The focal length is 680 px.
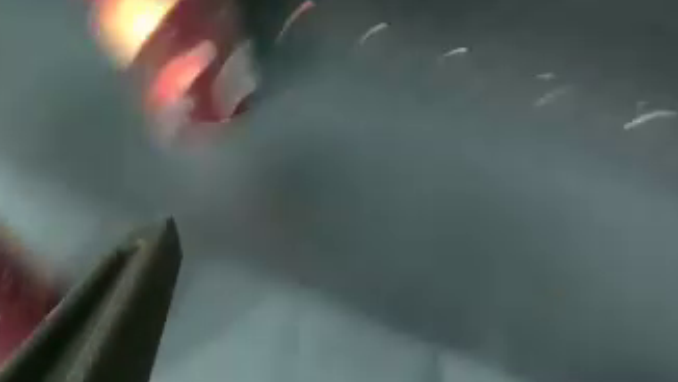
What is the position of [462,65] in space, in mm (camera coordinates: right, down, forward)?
(76, -76, 420)

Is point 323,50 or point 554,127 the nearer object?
point 554,127

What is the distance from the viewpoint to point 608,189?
39.5 centimetres

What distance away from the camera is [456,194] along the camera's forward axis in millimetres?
412

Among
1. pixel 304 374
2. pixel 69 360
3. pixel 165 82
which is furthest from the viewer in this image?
pixel 165 82

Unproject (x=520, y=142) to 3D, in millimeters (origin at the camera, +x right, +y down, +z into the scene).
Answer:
(113, -30, 416)

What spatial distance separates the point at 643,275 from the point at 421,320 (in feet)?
0.417

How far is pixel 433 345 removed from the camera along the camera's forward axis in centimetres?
35.5

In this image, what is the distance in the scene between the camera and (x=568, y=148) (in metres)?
0.404

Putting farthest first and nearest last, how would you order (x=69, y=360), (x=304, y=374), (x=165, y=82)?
1. (x=165, y=82)
2. (x=304, y=374)
3. (x=69, y=360)

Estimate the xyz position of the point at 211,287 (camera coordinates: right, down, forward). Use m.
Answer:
(-0.073, 0.056, 0.395)

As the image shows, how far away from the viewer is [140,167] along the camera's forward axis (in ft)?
1.508

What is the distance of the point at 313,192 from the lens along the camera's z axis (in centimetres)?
42.8

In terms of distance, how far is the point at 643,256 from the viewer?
0.369 m

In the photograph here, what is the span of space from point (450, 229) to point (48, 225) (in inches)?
9.82

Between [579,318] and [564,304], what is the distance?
0.011m

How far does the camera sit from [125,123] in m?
0.488

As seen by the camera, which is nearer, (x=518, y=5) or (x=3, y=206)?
(x=518, y=5)

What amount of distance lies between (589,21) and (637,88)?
45mm

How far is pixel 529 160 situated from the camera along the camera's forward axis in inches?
16.29

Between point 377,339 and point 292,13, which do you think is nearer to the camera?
point 377,339

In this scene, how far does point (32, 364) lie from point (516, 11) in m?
0.351

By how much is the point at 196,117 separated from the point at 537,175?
0.215 m
